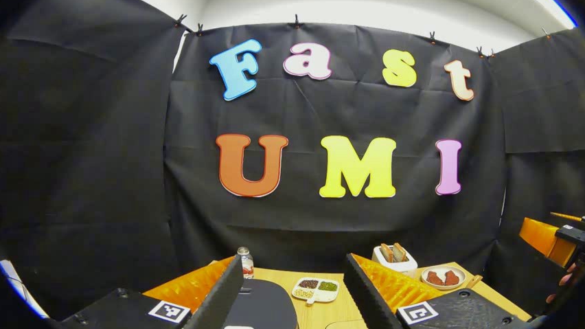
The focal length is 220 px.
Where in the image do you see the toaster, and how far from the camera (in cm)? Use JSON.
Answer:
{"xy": [393, 257], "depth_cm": 60.3}

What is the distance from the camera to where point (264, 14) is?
1.011 metres

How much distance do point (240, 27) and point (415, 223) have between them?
4.634 ft

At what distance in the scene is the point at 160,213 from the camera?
85.7cm

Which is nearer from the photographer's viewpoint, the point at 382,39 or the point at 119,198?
the point at 119,198

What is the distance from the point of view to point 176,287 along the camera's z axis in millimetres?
81

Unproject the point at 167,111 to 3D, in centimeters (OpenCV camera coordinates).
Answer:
(-59.6, -28.4, 89.7)

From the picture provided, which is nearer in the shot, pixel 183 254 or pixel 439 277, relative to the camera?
pixel 439 277

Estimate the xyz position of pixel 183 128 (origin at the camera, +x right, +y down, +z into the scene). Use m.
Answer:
(-0.503, -0.189, 0.910)

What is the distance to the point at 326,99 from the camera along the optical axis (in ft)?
3.005

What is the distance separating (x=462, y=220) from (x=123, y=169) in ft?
4.954

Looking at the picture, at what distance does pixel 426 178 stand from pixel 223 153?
3.007 feet

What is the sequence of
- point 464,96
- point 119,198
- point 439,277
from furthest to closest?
point 464,96, point 119,198, point 439,277

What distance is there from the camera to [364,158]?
2.944 feet

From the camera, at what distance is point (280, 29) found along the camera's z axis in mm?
927

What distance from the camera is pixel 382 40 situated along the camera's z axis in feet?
2.996

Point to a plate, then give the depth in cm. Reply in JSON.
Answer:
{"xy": [443, 277], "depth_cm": 59.5}

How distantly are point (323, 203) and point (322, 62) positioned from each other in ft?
2.378

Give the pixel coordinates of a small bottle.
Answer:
(244, 262)

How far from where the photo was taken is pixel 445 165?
840mm

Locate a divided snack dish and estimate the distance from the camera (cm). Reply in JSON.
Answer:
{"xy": [316, 288], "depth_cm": 64.5}
